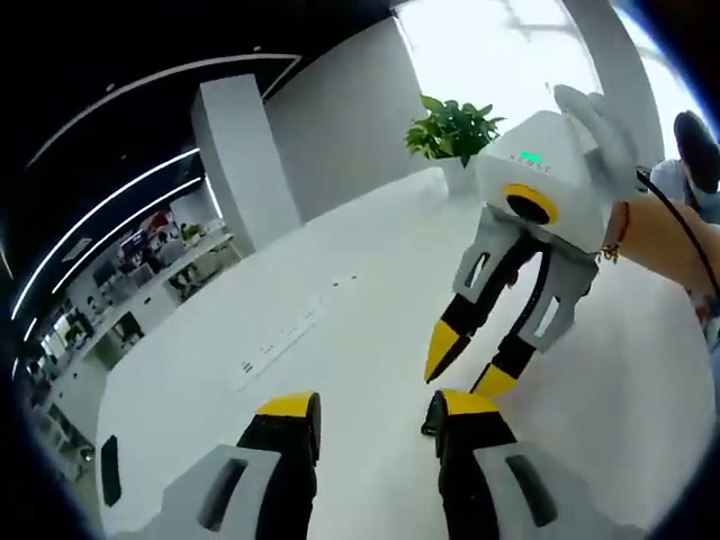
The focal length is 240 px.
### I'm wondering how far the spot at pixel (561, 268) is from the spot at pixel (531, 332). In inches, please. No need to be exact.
2 inches

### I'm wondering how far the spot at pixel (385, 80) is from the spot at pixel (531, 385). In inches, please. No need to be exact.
114 inches

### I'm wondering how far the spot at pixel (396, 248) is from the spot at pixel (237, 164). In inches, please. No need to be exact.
104 inches

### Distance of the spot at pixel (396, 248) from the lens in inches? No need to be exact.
19 inches

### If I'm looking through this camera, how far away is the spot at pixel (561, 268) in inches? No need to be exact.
4 inches

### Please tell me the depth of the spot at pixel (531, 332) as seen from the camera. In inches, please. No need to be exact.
5 inches

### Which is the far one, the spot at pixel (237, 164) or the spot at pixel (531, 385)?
the spot at pixel (237, 164)

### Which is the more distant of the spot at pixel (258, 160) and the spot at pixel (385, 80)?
the spot at pixel (258, 160)

